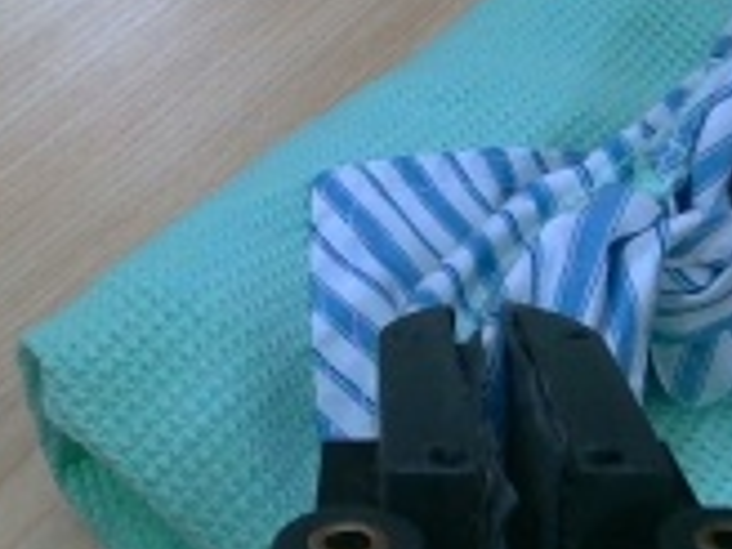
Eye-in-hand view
How far back from pixel (395, 194) is pixel (185, 136) along the optical axis? A rough figure will do. Answer in a sentence.
Depth-wise, pixel (185, 136) exceeds pixel (395, 194) by 44 mm.
How far back from pixel (176, 435) is pixel (109, 162) along the optical axis? A rough figure will do. Answer in a sentence.
Depth-wise, pixel (109, 162) exceeds pixel (176, 435) by 72 mm.
How far back from pixel (426, 506) is pixel (283, 122) along the optical axis? A rough figure will do. Answer in a sentence.
Depth-wise, pixel (283, 122) exceeds pixel (426, 506) by 134 mm.
Is distance camera to pixel (176, 118) smaller than 530 mm? True or false?
true
